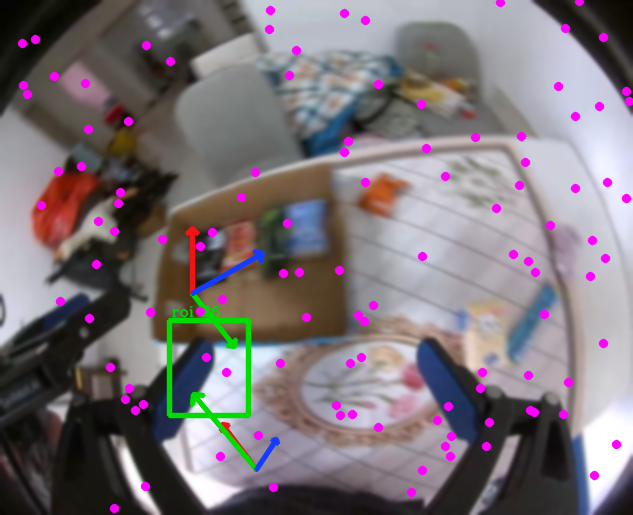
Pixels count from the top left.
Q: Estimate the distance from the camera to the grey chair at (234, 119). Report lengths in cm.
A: About 72 cm from the camera.
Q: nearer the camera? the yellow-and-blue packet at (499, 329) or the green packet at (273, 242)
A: Going with the yellow-and-blue packet.
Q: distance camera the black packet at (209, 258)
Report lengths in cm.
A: Roughly 46 cm from the viewpoint.
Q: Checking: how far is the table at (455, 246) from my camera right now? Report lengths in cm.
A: 36 cm or so.
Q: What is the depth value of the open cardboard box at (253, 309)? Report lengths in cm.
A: Looks like 42 cm.
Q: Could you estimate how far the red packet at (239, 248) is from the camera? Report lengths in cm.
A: It's 44 cm away.
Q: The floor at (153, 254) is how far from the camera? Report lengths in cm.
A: The floor at (153, 254) sits about 161 cm away.
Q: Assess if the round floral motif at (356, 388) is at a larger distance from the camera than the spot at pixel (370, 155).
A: nope
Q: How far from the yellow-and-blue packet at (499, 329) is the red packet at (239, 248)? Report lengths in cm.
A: Estimated: 45 cm.
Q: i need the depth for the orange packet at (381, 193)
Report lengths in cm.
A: Roughly 38 cm from the viewpoint.
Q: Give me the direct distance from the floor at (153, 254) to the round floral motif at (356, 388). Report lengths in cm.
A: I'd say 186 cm.
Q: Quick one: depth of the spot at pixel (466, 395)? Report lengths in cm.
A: The depth is 6 cm.
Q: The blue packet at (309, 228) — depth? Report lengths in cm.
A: It's about 39 cm away.
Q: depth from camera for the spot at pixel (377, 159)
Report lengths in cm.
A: It's 45 cm away.
